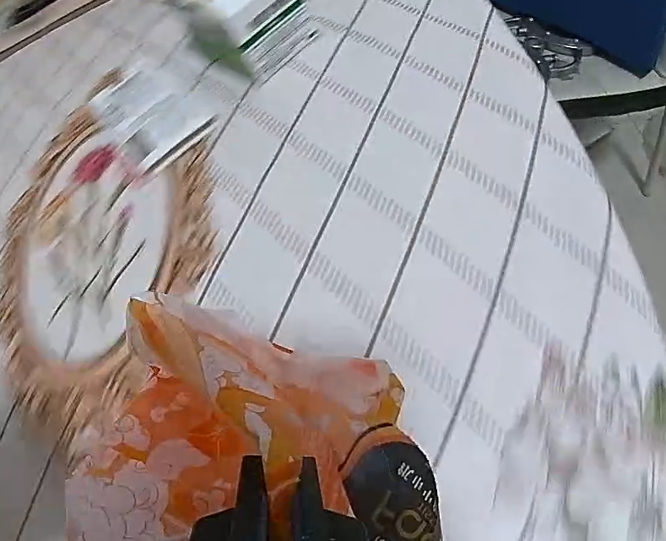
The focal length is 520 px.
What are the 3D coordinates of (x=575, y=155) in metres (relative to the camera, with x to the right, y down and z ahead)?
(0.166, -0.081, 0.327)

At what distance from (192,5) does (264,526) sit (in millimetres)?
388

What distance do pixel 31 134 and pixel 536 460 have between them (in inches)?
21.03

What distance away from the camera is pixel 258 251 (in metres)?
0.34

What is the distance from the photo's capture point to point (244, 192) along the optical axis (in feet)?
1.20

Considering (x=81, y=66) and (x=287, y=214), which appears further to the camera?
(x=81, y=66)

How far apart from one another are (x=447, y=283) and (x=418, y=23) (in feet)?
0.81

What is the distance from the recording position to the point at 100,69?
492 mm

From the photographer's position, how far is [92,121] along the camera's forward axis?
0.45m

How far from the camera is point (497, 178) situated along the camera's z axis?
0.33 meters

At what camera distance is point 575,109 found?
761 mm

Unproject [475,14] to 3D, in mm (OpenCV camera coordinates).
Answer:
(128, -225, 410)

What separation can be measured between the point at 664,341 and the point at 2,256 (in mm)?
509

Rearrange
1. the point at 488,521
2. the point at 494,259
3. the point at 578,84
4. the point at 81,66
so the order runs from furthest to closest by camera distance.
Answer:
1. the point at 578,84
2. the point at 81,66
3. the point at 494,259
4. the point at 488,521

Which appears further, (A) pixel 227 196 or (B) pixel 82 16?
(B) pixel 82 16

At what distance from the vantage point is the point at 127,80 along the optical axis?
0.46 meters

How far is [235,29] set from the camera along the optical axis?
35.4cm
